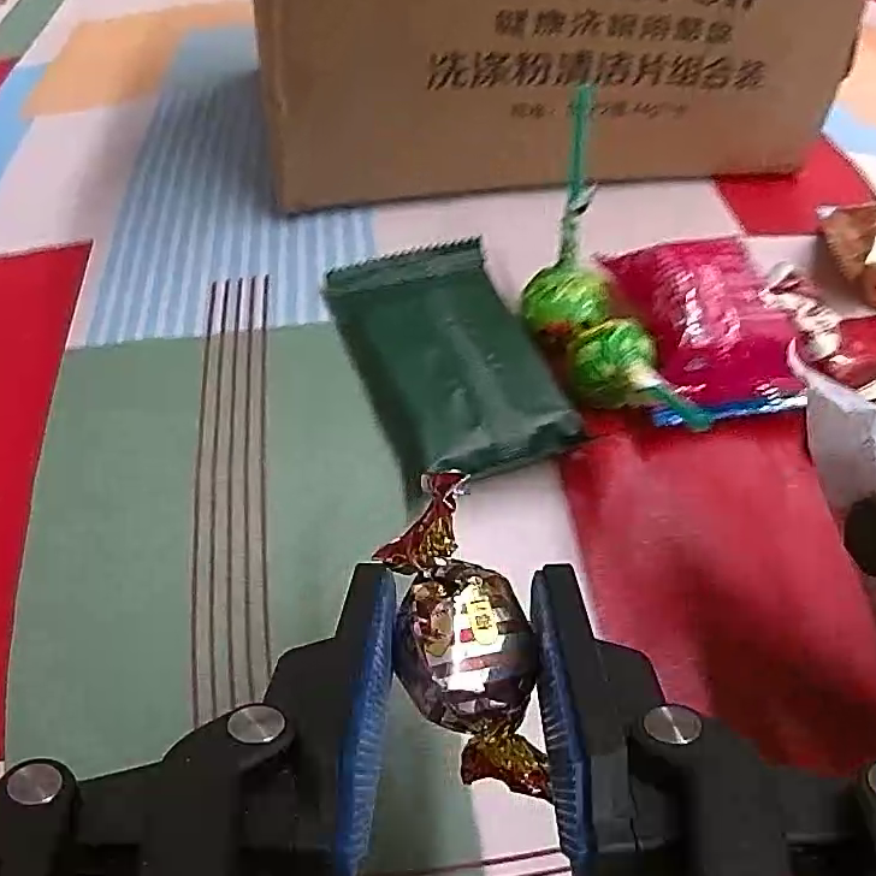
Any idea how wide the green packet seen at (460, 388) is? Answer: 5.0 centimetres.
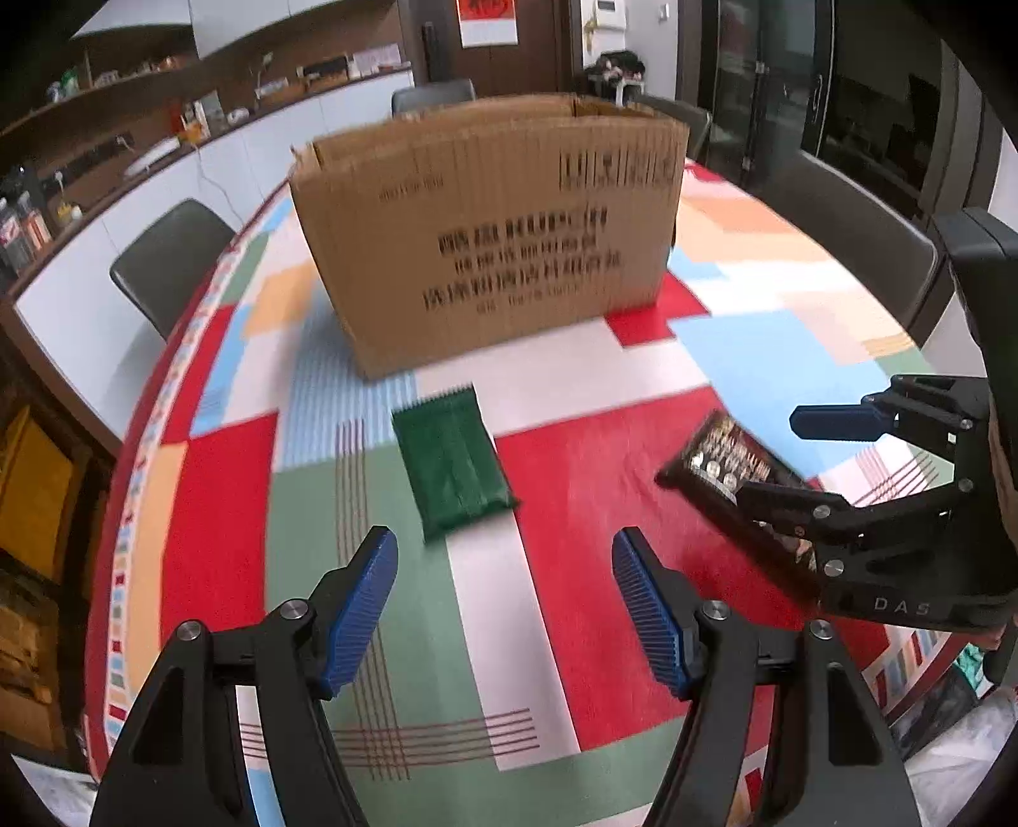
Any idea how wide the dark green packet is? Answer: 4.9 centimetres.
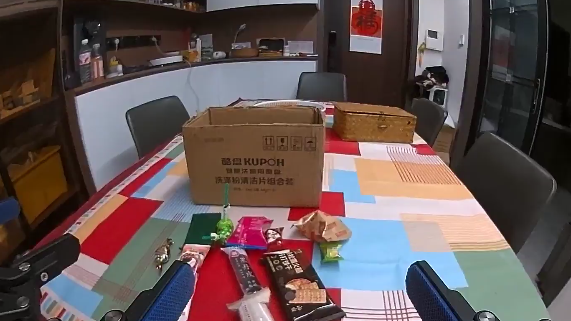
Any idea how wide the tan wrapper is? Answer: 4.1 centimetres.
